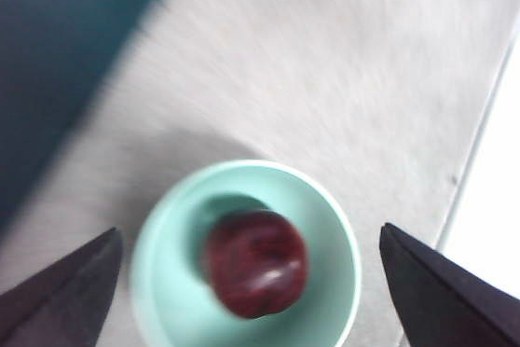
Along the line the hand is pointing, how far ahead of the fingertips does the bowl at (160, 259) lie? approx. 9.8 cm
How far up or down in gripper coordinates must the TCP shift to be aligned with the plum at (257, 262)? down 7.1 cm
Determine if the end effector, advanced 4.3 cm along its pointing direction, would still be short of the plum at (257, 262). yep
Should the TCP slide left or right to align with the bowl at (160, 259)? left
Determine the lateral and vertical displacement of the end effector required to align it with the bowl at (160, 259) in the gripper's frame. left 5.4 cm, then down 8.1 cm
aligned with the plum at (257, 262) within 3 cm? nope
